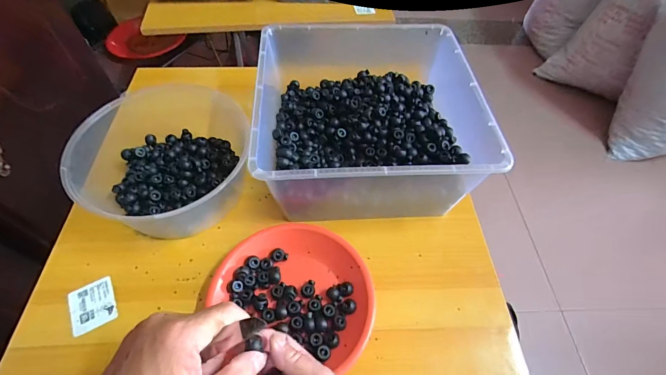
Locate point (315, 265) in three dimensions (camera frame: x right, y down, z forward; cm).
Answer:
(-2.3, 10.5, 44.8)

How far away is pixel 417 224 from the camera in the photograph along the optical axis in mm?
486

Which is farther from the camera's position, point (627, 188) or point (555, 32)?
point (555, 32)

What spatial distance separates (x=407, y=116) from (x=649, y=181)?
107.1cm

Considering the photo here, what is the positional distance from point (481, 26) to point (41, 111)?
1.62 metres

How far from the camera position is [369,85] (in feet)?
1.78

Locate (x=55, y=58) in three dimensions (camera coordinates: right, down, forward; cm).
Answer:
(-46.9, -21.9, 56.2)

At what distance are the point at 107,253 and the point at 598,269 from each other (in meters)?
1.42

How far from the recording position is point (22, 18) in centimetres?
50.6

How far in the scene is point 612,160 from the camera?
3.760ft

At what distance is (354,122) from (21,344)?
49.1 centimetres

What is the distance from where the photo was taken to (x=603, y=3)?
1137 mm

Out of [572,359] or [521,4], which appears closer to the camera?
[572,359]

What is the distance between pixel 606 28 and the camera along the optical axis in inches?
43.44

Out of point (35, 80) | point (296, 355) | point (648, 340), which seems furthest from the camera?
point (648, 340)

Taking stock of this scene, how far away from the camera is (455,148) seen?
0.47m

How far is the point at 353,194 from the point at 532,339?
812mm

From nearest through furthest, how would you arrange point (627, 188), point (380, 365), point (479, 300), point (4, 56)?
point (380, 365) < point (479, 300) < point (4, 56) < point (627, 188)

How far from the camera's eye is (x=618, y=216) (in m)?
1.13

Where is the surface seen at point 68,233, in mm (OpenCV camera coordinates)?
(-365, 64, 457)

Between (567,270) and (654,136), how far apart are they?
53.4 cm

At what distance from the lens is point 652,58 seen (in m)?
0.99

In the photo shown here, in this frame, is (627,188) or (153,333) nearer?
(153,333)
